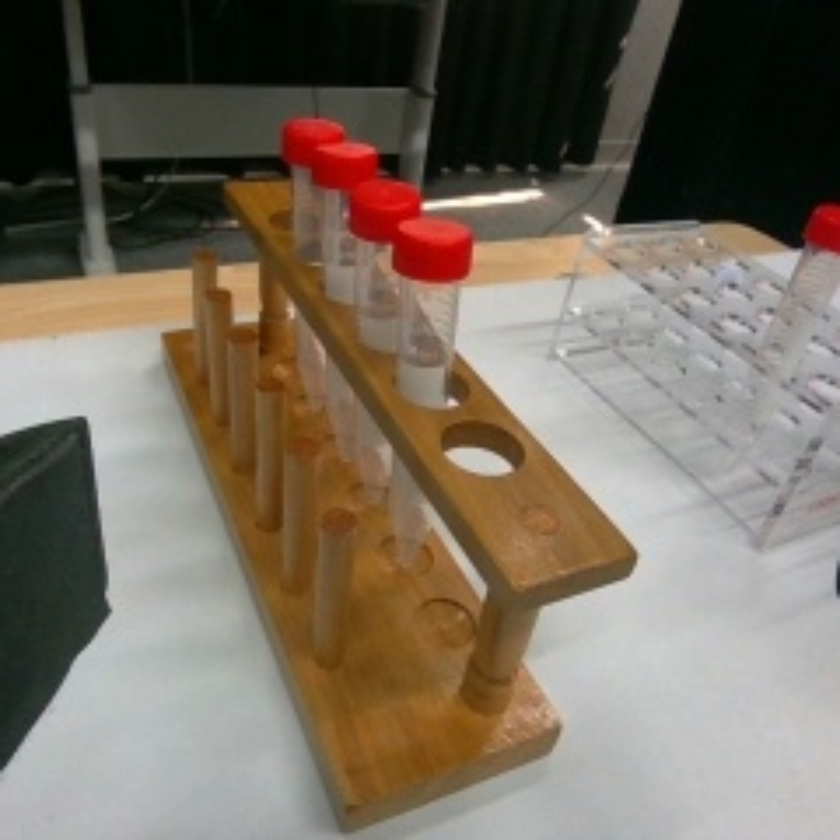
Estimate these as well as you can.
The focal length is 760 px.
In reality, the red cap at (432, 239) is 1.9 cm wide.
The depth of the red cap at (432, 239) is 19.2 cm.
